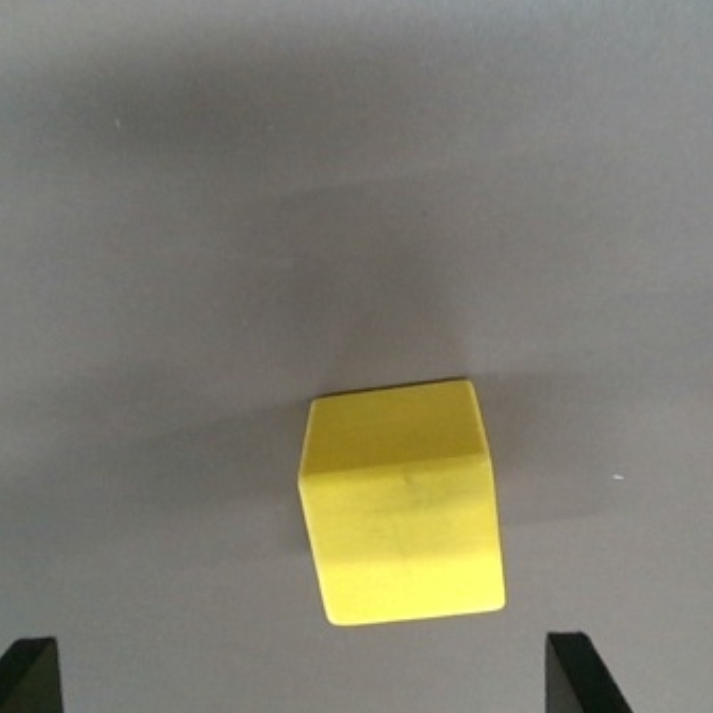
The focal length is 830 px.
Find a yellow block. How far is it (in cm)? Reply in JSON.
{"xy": [403, 503], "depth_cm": 20.5}
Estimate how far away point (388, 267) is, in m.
0.23
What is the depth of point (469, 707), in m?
0.29
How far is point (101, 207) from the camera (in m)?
0.23
